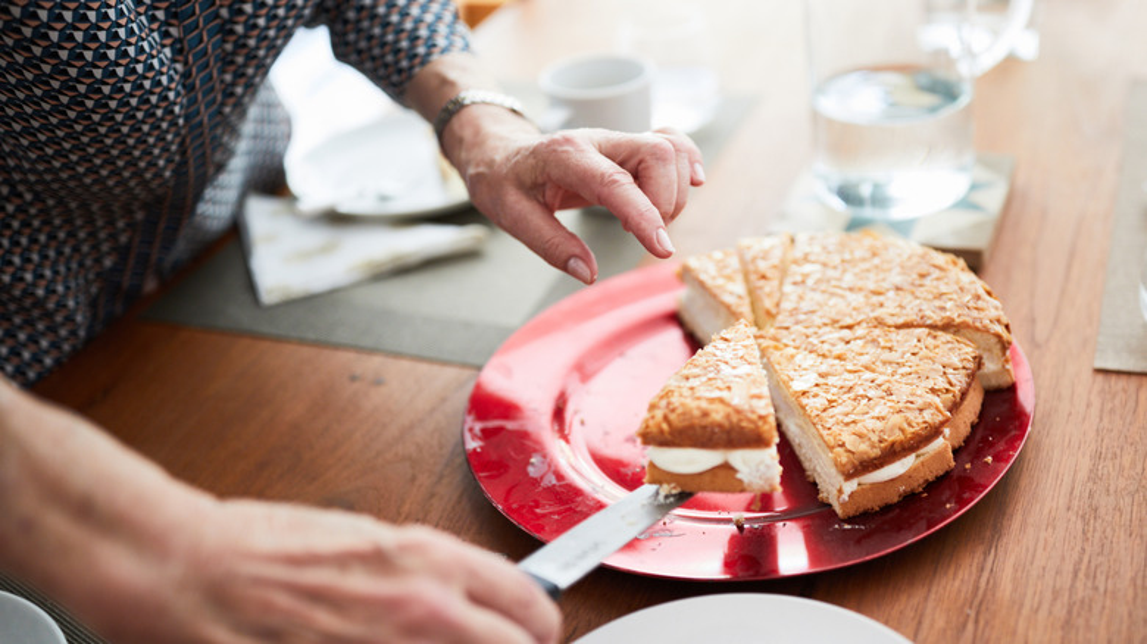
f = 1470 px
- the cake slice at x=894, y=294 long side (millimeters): 134
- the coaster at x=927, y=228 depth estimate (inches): 38.0
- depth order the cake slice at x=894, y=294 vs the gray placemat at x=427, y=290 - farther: gray placemat
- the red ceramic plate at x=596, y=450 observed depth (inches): 32.8
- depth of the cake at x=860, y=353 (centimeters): 81.1
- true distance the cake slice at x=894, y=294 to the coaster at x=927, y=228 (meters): 0.129
